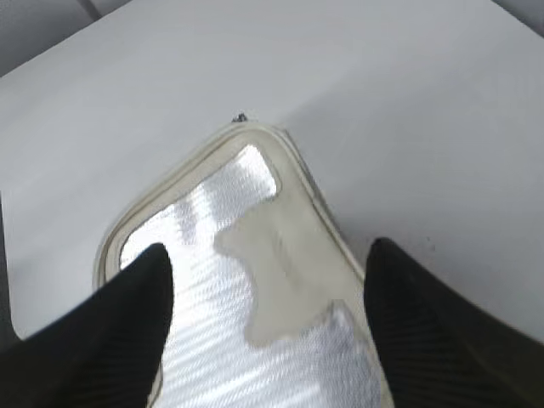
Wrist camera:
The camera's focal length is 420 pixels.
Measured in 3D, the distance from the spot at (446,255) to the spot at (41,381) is thirty centimetres.
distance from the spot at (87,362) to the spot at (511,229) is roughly thirty-one centimetres
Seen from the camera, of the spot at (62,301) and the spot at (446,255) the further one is the spot at (62,301).
